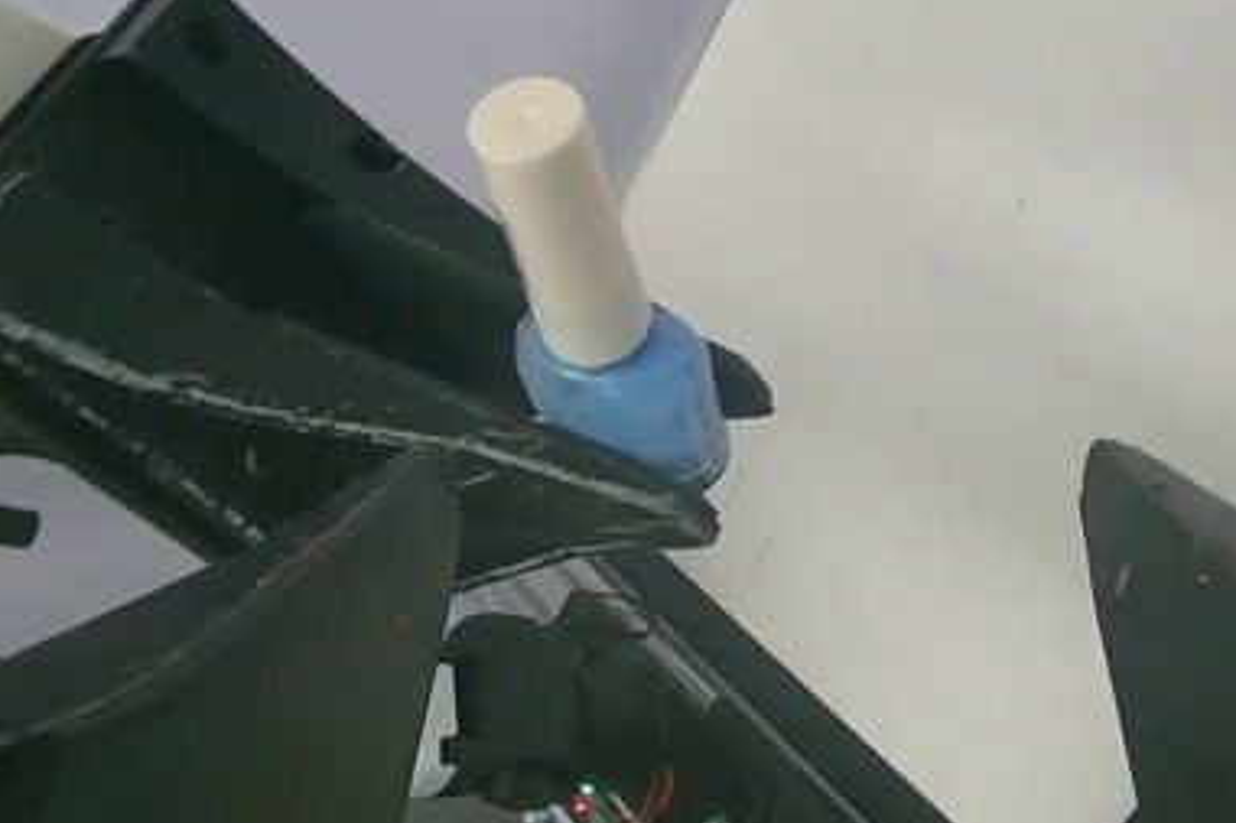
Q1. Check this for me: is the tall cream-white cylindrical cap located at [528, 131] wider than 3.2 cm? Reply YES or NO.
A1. NO

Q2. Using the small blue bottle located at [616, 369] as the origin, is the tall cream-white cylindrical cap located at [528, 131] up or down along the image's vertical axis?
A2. up

